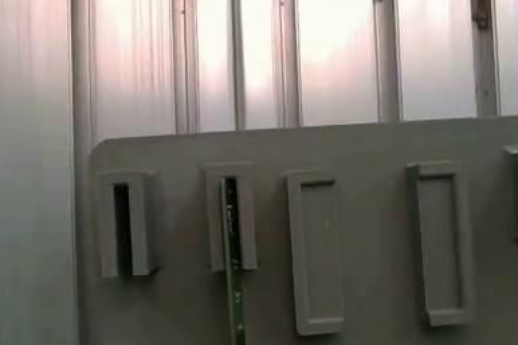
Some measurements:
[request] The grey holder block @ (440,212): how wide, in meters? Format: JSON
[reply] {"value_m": 0.020}
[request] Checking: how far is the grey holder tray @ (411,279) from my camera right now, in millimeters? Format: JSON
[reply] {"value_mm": 197}
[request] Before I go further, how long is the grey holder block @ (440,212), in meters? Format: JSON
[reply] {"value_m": 0.058}
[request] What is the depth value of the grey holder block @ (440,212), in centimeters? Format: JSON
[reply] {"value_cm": 19.1}
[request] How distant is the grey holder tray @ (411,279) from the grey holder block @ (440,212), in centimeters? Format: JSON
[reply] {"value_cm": 2.7}
